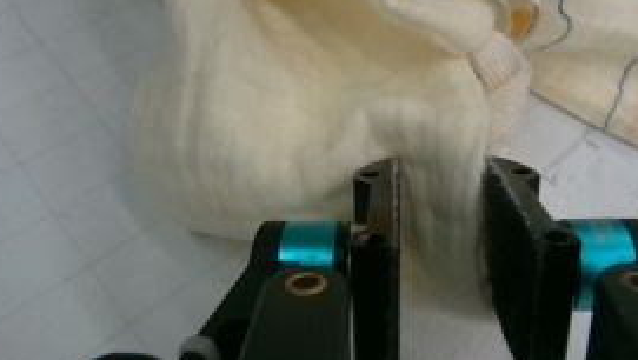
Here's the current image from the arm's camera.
Operator: Tell me the distance from the viewpoint to the cloth at x=290, y=102. Measure in cm. Roughly is fine.
Robot: 13 cm
Operator: Check if the point at x=323, y=257 is closer to camera than the point at x=161, y=168. Yes or no?
Robot: Yes
Operator: Depth of the point at x=118, y=15 from the viewer in cm? Roughly is fine.
Robot: 19 cm
Operator: The point at x=104, y=36 vs the point at x=561, y=205, which is nearer the lens?
Robot: The point at x=561, y=205
Operator: Compute the depth of the point at x=177, y=24 in camera coordinates. Measure in cm. Roughly is fine.
Robot: 13 cm
Operator: Say the depth of the point at x=215, y=31. Measure in cm. Roughly is fine.
Robot: 13 cm
